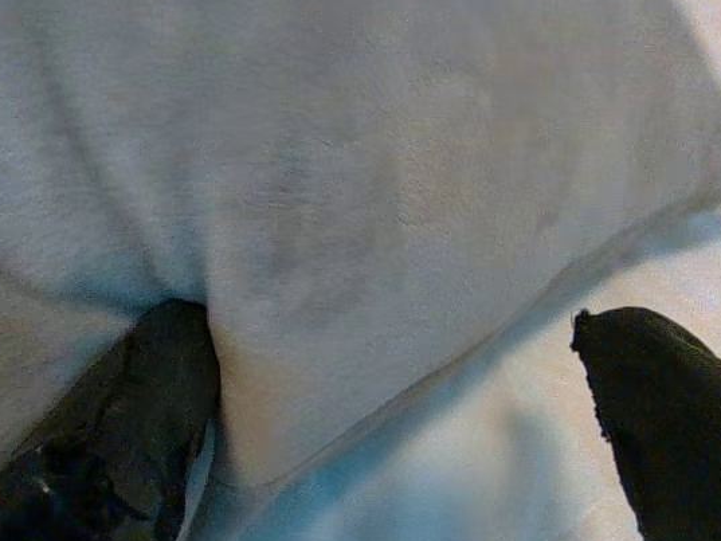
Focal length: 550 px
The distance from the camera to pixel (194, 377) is 7.9 centimeters.
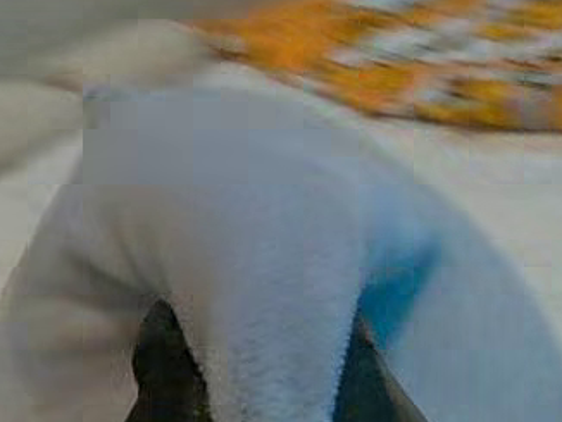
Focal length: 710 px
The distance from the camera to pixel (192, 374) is 6.7 centimeters.
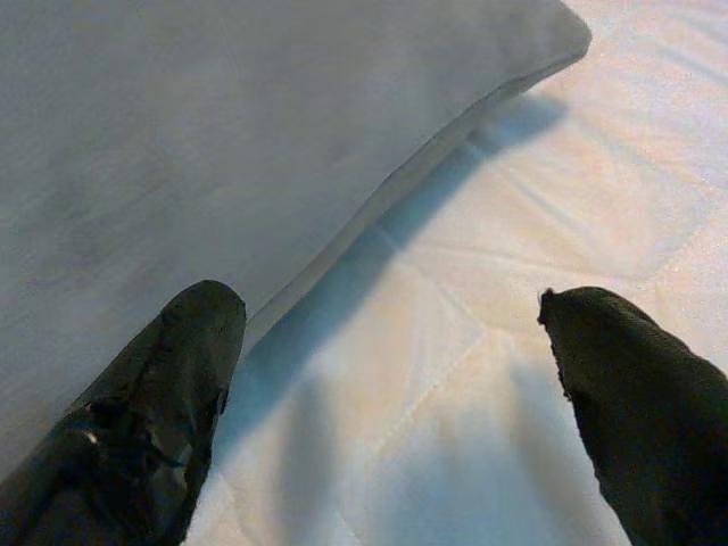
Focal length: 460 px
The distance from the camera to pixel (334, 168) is 16.2 centimeters.
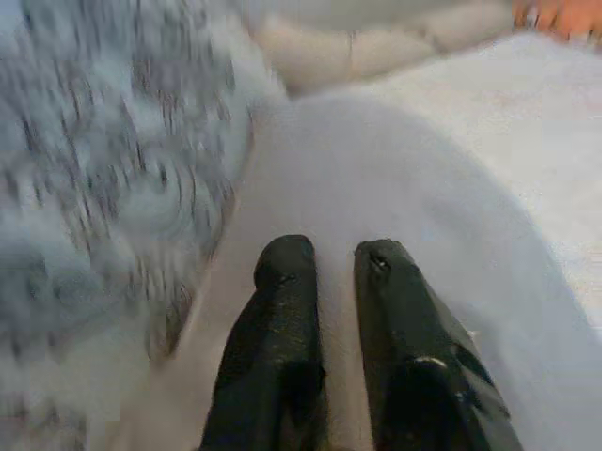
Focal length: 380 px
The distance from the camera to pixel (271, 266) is 8.1 centimeters.
